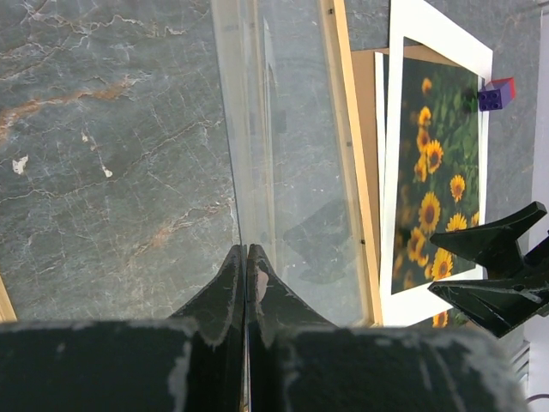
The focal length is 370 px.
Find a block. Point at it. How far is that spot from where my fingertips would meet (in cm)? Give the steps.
Where the fingertips would meet: at (247, 253), depth ~ 14.9 cm
Block: at (497, 93), depth ~ 54.6 cm
Forward = object depth - fingertip depth = 54.6 - 14.9 = 39.7 cm
Right of the fingertips ~ 36.6 cm
Down from the fingertips ~ -18.7 cm
Total distance = sqrt(forward**2 + right**2 + down**2) = sqrt(39.7**2 + 36.6**2 + (-18.7)**2) = 57.1 cm
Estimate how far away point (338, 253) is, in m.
0.38
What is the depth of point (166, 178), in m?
0.26
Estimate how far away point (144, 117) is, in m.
0.24
